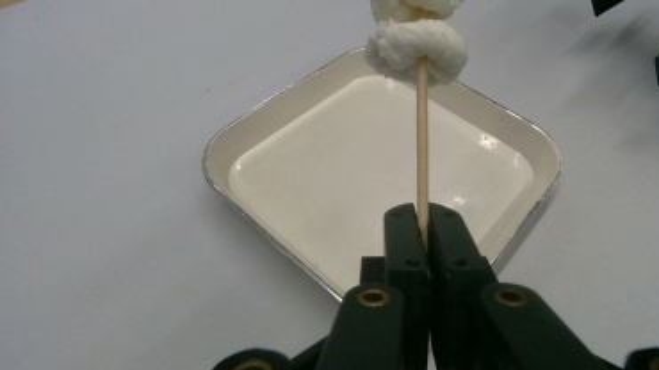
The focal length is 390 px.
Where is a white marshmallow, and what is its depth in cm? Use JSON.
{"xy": [401, 41], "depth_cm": 10.3}
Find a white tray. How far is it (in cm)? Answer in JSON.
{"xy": [310, 160], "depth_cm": 21.7}
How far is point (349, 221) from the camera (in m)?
0.197
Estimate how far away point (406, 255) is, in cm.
8.2
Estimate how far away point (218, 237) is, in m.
0.190
